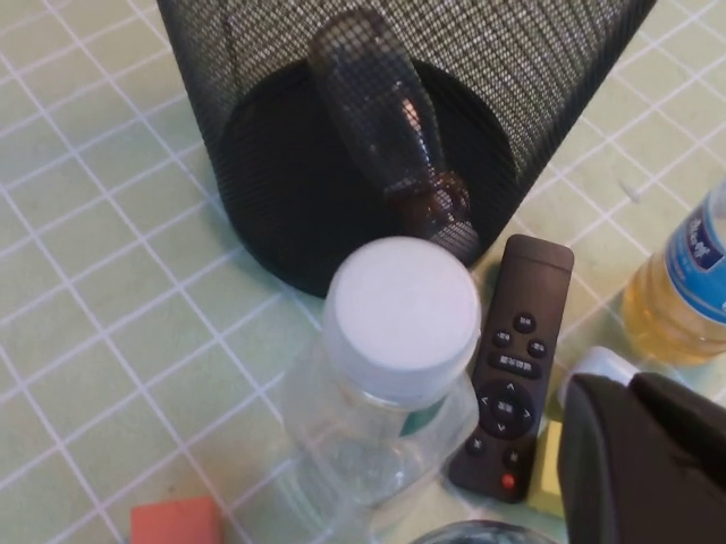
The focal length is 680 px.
The camera depth at point [112, 127] is 457 mm.
The camera depth at point [295, 271] is 387 mm.
The camera depth at point [607, 496] is 72 mm.
The camera depth at point [723, 252] is 299 mm.
The camera depth at point [273, 449] is 365 mm.
The camera depth at point [227, 377] is 381 mm.
